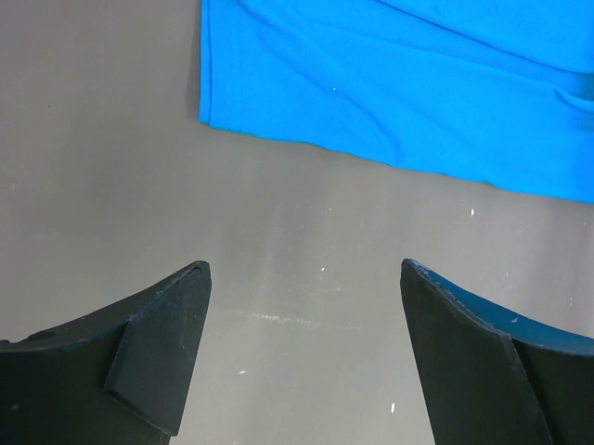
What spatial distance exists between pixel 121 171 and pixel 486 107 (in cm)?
29.6

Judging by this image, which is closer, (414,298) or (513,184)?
(414,298)

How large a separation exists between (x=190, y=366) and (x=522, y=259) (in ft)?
1.144

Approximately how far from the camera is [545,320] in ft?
1.248

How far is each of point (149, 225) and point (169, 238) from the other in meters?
0.014

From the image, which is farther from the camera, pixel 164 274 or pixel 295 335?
pixel 295 335

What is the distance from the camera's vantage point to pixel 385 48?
27.3 cm

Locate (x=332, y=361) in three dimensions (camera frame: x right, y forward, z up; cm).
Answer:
(2.4, 28.3, -10.8)

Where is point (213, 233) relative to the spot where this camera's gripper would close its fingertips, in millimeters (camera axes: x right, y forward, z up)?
(-59, 91, 12)

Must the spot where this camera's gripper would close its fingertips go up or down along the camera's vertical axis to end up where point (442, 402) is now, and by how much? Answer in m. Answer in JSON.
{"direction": "down", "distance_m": 0.032}

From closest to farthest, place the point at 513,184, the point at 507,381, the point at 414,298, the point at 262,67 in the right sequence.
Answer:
the point at 507,381, the point at 414,298, the point at 262,67, the point at 513,184

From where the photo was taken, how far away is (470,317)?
8.7cm

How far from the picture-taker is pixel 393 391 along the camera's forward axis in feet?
1.014

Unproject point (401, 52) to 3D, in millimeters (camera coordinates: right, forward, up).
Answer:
(77, 279, 132)

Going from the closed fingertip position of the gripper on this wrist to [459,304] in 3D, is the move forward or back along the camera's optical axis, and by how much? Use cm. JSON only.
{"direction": "back", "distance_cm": 5.4}

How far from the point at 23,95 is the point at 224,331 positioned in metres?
0.182

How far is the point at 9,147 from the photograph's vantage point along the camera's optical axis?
19.4cm

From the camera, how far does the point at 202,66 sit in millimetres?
223

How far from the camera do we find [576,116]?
0.363 metres

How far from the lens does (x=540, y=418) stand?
0.063 m

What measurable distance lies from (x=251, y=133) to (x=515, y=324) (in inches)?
7.68

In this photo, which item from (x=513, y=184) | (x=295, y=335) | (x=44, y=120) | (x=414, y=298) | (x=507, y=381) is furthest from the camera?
(x=513, y=184)

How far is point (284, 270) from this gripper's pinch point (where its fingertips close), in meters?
0.114

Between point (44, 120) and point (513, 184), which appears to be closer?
point (44, 120)

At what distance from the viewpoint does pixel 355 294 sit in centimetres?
28.6

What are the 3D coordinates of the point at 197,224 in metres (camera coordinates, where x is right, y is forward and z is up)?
(-0.068, 0.235, -0.001)

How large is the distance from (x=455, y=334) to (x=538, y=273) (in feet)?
1.129
